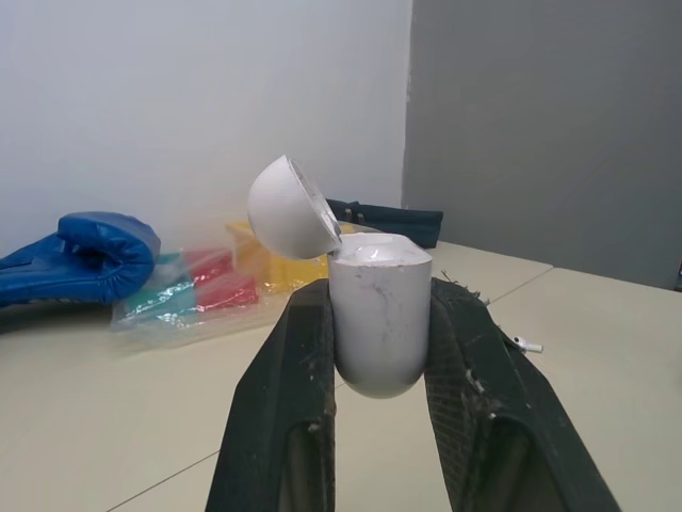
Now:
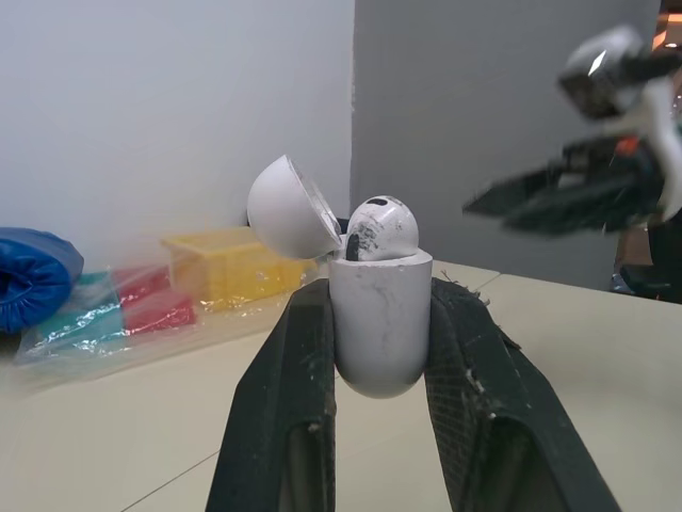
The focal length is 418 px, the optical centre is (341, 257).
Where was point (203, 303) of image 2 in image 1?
[266, 285]
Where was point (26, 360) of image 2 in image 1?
[118, 327]
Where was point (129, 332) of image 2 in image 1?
[203, 308]
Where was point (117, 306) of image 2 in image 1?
[191, 285]
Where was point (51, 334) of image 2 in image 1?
[138, 307]
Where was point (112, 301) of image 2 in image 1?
[186, 280]
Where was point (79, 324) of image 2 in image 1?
[160, 299]
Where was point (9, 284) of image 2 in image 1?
[103, 261]
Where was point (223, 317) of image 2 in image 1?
[283, 298]
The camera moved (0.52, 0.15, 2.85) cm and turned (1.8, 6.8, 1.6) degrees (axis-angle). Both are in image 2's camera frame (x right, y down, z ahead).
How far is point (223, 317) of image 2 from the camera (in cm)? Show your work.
In image 1: (283, 298)
Lens distortion: small
With the camera's turn undone = (283, 298) rotated by (-1.8, -6.8, -1.6) degrees = (232, 315)
Parallax in x = 232 - 223 = 9 px, too small to triangulate
Estimated depth ≈ 48.6 cm
